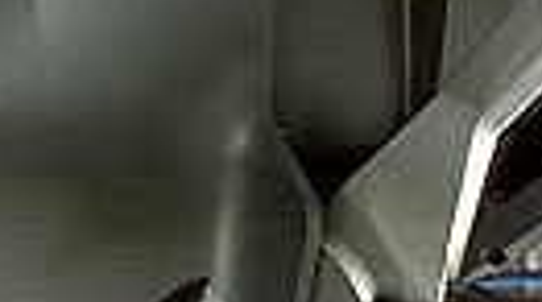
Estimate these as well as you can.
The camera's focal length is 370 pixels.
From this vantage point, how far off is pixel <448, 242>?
177 millimeters
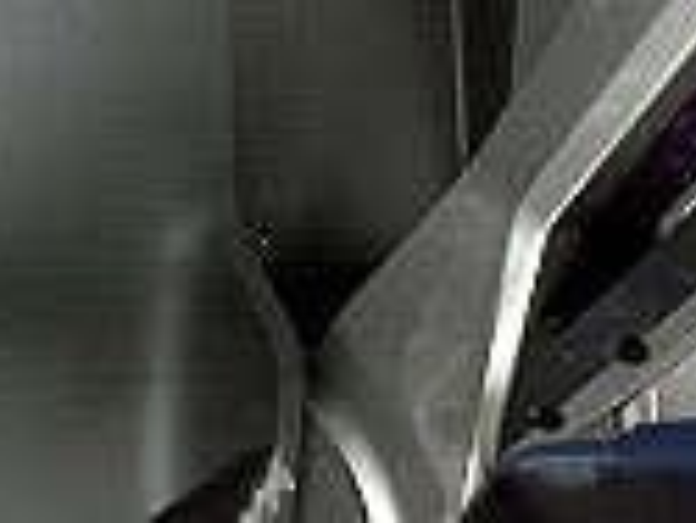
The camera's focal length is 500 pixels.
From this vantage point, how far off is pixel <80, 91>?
159 millimeters
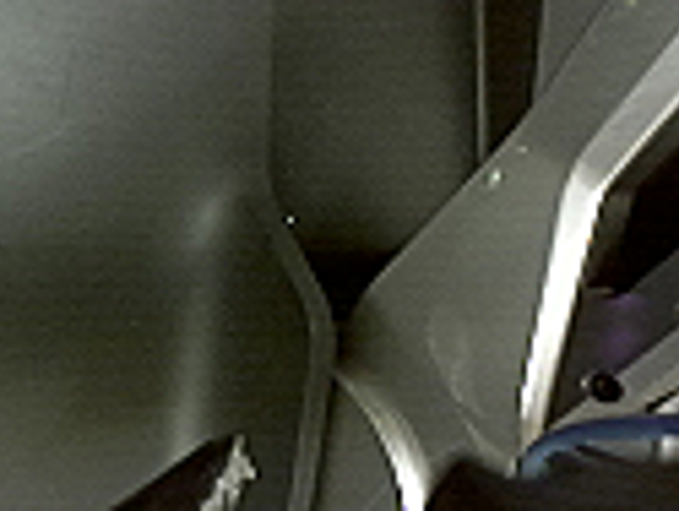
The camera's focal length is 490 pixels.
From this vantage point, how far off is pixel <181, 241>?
174 millimeters
